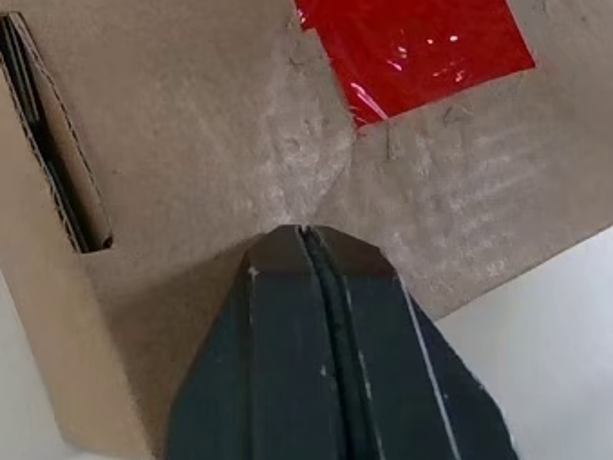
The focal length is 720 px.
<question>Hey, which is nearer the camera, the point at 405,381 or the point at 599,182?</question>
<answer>the point at 405,381</answer>
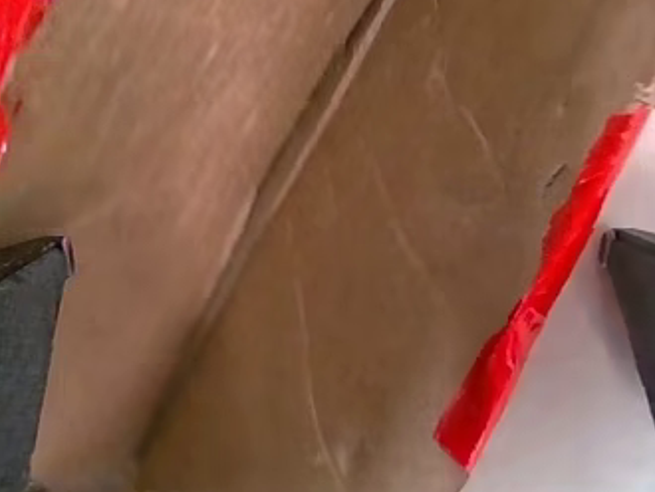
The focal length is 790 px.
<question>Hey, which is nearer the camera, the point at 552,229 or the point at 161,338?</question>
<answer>the point at 552,229</answer>
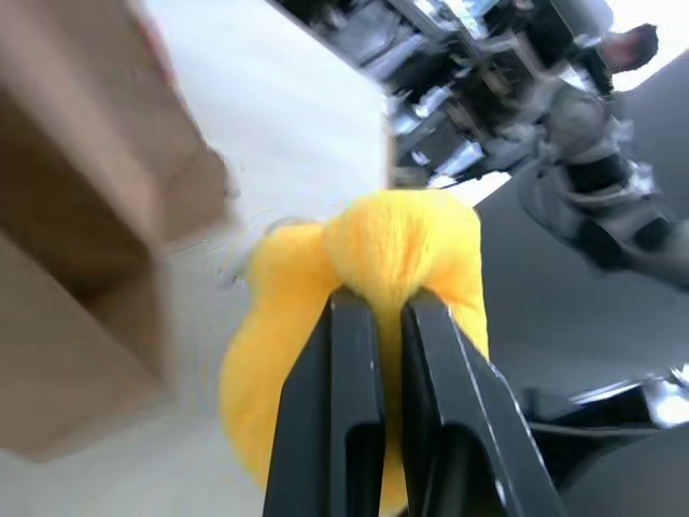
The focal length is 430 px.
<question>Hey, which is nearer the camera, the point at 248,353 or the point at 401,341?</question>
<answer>the point at 401,341</answer>
